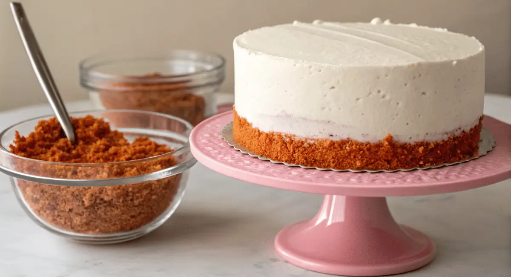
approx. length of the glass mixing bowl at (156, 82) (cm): 16.1
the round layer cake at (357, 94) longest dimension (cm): 18.9
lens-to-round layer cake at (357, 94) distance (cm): 72.7
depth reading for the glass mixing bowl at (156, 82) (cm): 109.9
